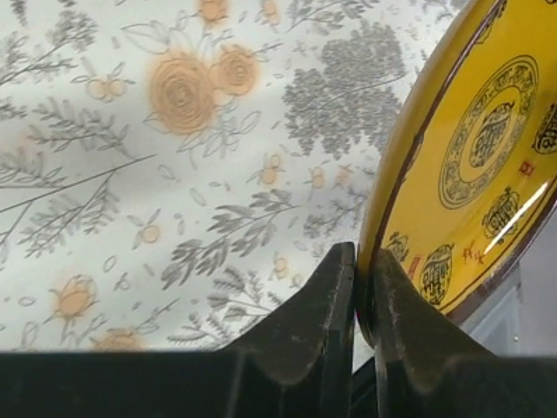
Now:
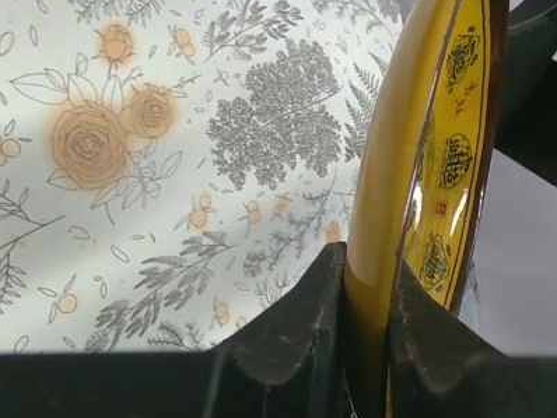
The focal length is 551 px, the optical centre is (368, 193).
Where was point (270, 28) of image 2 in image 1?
[348, 8]
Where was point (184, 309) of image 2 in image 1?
[248, 257]
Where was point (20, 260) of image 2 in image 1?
[115, 188]
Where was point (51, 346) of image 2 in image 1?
[132, 270]
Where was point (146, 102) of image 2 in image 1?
[233, 62]
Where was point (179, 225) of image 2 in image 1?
[251, 179]
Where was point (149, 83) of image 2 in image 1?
[237, 45]
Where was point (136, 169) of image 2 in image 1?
[219, 122]
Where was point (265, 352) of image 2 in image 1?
on the gripper
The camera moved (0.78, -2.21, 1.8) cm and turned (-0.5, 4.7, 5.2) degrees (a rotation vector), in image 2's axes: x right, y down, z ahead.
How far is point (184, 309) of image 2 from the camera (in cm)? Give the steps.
Same point in image 1: (248, 257)
Lens distortion: small
Without the rotation = (248, 257) rotated by (0.5, -4.7, -5.2) degrees = (206, 266)
Disparity in y = 266 − 309 = -43 px
Pixels from centre = 266 − 193 = 73 px
Depth = (focal length × move down − pixels from centre × move ahead) ÷ disparity = (551 × (-2.21) − 73 × 1.8) ÷ (-43) = (-1217.71 − 131.4) ÷ (-43) = -1349.11 ÷ (-43) = 31.4 cm
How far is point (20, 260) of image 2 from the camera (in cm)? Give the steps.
Same point in image 1: (115, 188)
Lens distortion: small
Without the rotation = (115, 188) rotated by (0.5, -4.7, -5.2) degrees = (58, 209)
Disparity in y = 209 − 260 = -51 px
Pixels from centre = 209 − 193 = 16 px
Depth = (focal length × move down − pixels from centre × move ahead) ÷ disparity = (551 × (-2.21) − 16 × 1.8) ÷ (-51) = (-1217.71 − 28.8) ÷ (-51) = -1246.51 ÷ (-51) = 24.4 cm
